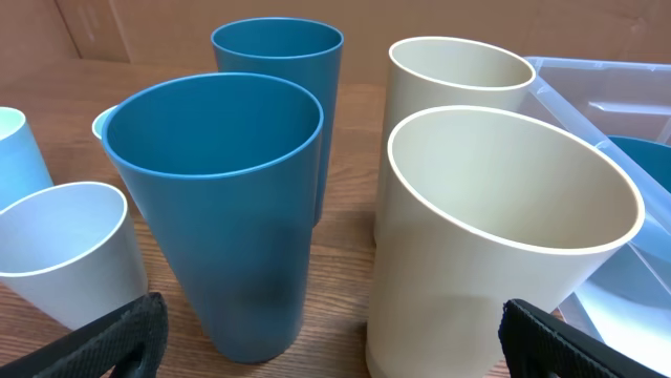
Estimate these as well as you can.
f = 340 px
How long would the dark blue cup seen at x=211, y=138 be if I held it up to a ruler (mm)? Just the number.
=> 135
Is the dark blue cup seen at x=211, y=138 more than 200 millimetres in width?
=> no
